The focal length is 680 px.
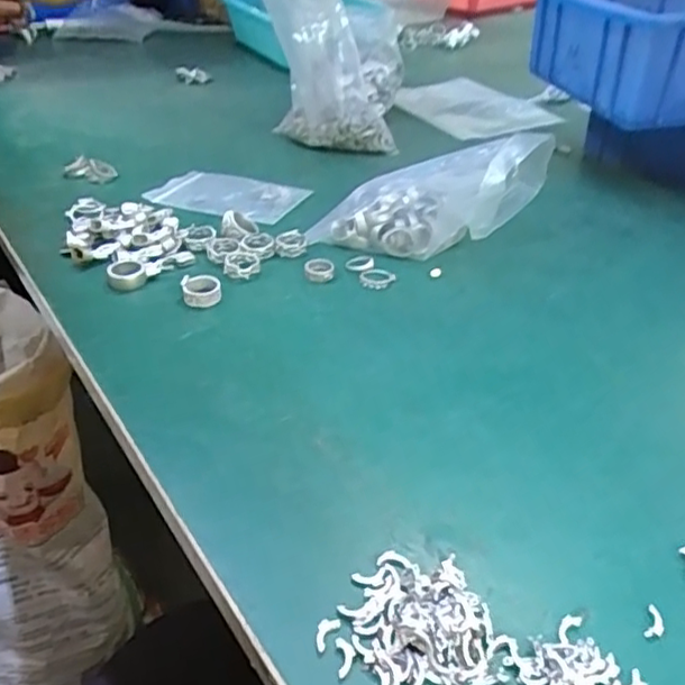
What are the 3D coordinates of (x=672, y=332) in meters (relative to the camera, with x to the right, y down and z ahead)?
(0.208, -0.006, 0.434)

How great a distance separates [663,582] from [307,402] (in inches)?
7.12

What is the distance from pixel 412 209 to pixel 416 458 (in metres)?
0.25

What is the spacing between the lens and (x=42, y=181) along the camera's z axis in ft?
1.91

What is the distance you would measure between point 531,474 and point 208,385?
0.571ft

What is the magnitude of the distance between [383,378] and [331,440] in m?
0.05

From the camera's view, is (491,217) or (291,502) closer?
(291,502)

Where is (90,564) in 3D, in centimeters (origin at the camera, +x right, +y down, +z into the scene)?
(-30.0, 26.4, 80.8)

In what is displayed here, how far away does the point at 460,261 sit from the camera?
0.49m

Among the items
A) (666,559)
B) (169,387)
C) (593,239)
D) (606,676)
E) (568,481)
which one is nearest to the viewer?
(606,676)

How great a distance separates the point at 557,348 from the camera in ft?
1.36

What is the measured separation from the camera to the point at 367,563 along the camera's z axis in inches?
11.06

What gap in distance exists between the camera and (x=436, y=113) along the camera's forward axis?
794mm

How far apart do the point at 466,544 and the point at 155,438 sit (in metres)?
0.16

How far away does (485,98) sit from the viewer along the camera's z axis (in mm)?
828

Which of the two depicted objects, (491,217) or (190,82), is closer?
(491,217)

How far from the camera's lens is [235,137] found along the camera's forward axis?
0.75 m

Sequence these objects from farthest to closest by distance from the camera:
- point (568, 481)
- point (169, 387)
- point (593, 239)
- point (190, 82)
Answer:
point (190, 82), point (593, 239), point (169, 387), point (568, 481)

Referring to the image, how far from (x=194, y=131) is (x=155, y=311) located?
41.9 centimetres

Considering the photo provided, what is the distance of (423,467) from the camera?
32.9cm

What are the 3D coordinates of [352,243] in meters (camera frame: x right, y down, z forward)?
(0.007, -0.075, 0.508)

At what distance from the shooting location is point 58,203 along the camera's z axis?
542 millimetres
